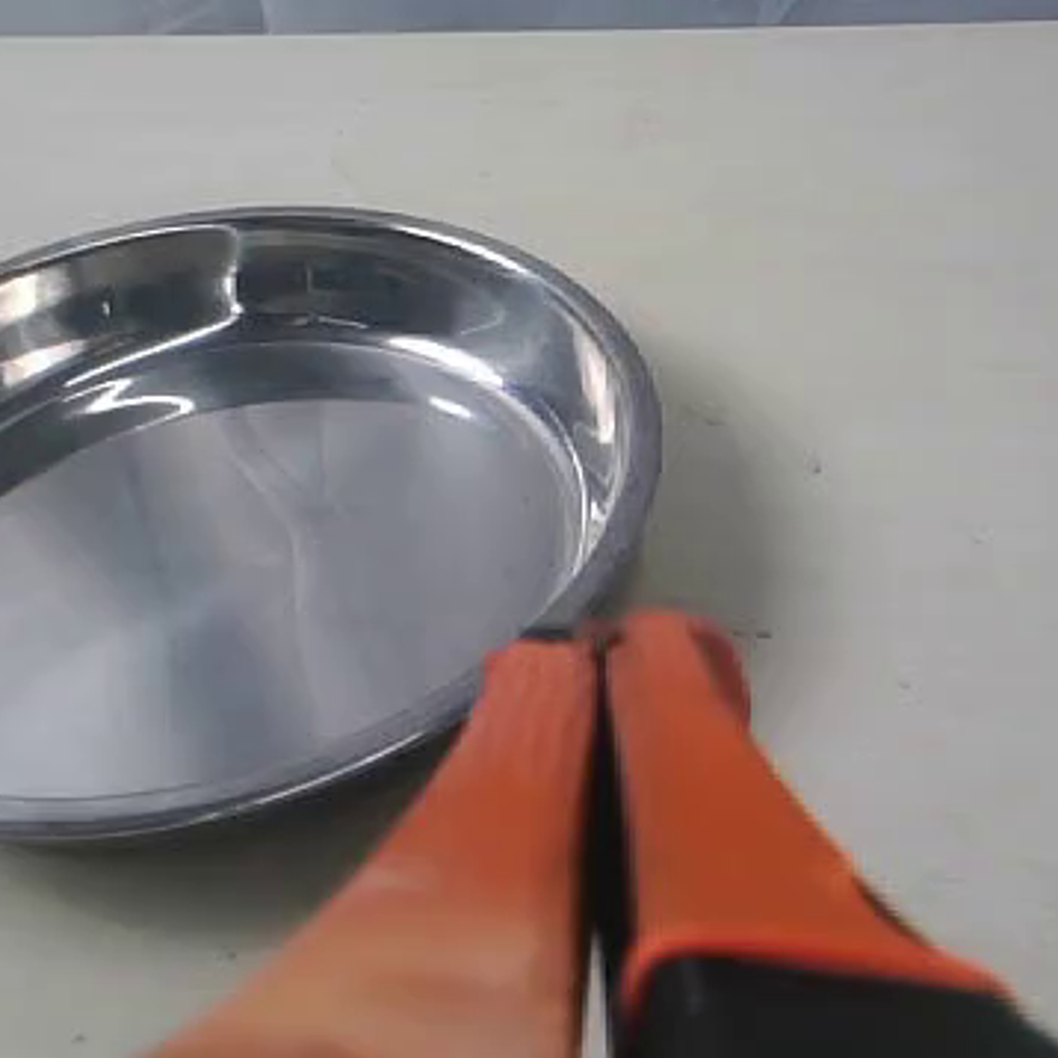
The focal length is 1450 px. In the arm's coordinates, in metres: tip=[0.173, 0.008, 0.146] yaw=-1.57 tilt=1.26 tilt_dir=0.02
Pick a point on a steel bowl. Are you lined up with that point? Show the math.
Steel bowl: pixel (164, 521)
Going straight down, the gripper lands: below the image
Error right in the image ≈ -0.130 m
Error up in the image ≈ 0.211 m
Image right, in the arm's axes = (cos(yaw), sin(yaw)) = (cos(-1.57), sin(-1.57)) = (0.001, -1.000)
Image up, in the arm's axes = (-sin(yaw), cos(yaw)) = (1.000, 0.001)
Move = error right × image right + error up × image up = -0.130 × (0.001, -1.000) + 0.211 × (1.000, 0.001) = (0.211, 0.130) m
Target = tip + move = (0.173, 0.008) + (0.211, 0.130) = (0.384, 0.138) m
Length of the move = √(0.211² + 0.130²) = 0.248 m
Lined up (within 0.02 m)? 0.248 ≥ 0.02, so no
